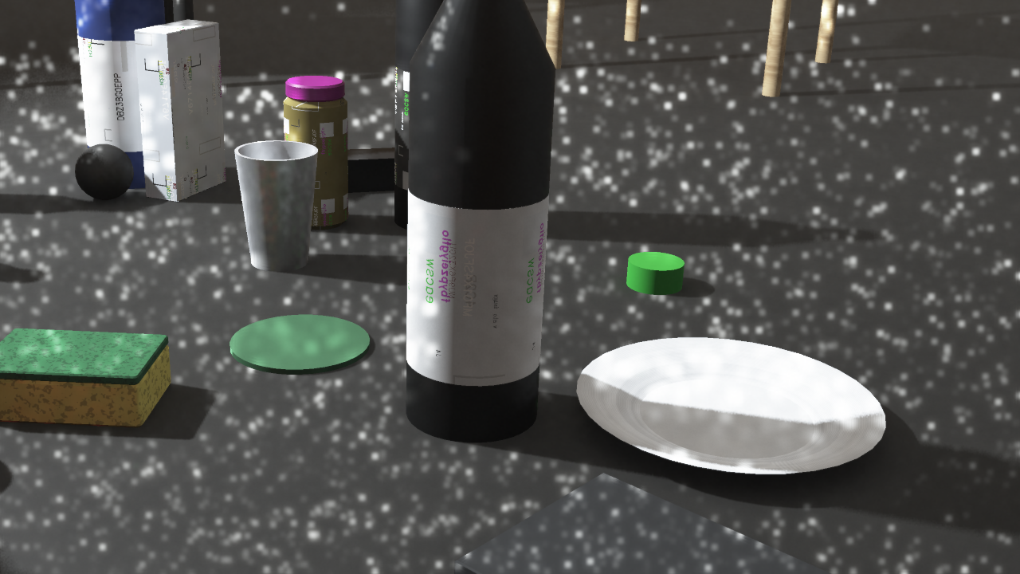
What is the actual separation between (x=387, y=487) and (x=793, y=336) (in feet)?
1.29

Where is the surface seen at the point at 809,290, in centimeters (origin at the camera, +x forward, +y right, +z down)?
(103.6, 26.4, 0.3)

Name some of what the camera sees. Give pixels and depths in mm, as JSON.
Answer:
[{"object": "plate", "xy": [731, 405], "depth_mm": 805}, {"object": "cylinder", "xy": [655, 273], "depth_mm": 1003}]

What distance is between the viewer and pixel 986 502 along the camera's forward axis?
2.312 feet

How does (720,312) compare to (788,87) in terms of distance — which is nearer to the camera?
(720,312)

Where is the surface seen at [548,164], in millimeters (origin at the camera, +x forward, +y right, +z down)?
(718, 24, -75)

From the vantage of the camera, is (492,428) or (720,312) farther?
(720,312)

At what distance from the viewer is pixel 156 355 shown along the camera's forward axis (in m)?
0.77

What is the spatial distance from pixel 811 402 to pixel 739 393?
4.9cm

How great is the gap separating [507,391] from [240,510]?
18.1 centimetres

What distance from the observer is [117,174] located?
3.858 ft

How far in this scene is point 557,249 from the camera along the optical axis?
111.2 cm

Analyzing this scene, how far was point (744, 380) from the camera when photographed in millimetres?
841

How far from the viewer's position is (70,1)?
2524 millimetres

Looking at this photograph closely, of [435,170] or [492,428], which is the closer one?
[435,170]

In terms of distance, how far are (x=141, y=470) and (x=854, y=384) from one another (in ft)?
1.55

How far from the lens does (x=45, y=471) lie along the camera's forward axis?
0.69m

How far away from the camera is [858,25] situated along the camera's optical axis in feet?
8.77
